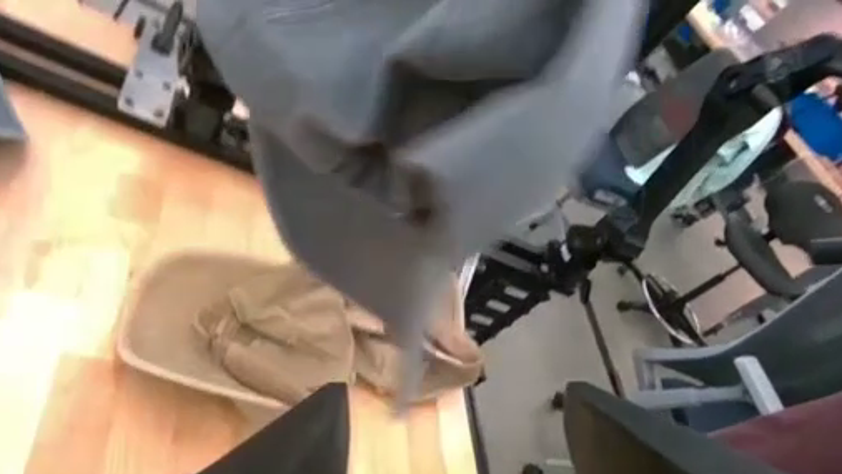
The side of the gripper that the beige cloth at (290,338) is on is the left.
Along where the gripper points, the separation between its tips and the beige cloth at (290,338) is fifteen inches.
